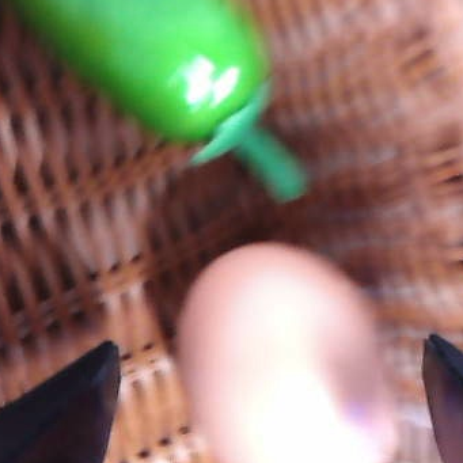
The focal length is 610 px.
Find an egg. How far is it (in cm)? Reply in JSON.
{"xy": [289, 374], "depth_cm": 11.7}
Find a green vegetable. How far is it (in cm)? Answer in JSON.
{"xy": [107, 10], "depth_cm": 10.7}
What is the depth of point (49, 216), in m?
0.133
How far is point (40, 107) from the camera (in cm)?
13.1
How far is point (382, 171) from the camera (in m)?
0.134
